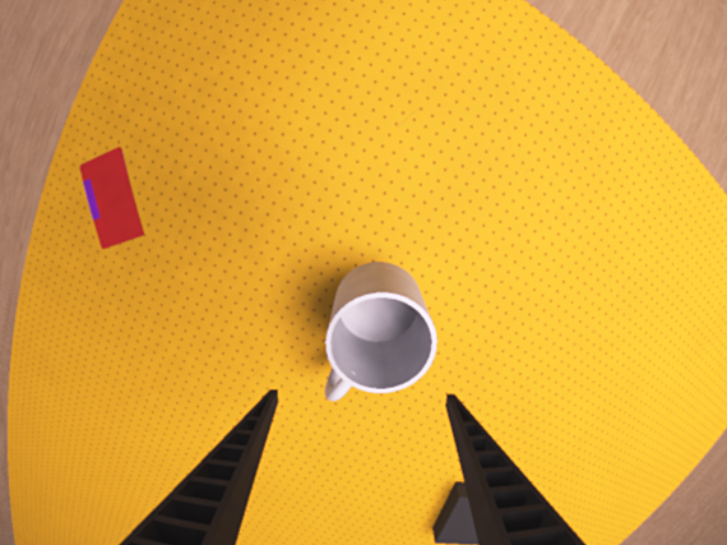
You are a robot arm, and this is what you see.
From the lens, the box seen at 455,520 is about thirty-nine centimetres away.
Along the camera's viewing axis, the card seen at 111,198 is thirty-three centimetres out.
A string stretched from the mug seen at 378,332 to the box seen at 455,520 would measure twenty-four centimetres.
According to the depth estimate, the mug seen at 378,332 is thirty-six centimetres from the camera.
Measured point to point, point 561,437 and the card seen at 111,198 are fifty-two centimetres apart.
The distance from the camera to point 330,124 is thirty-one centimetres.
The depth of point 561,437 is thirty-nine centimetres.
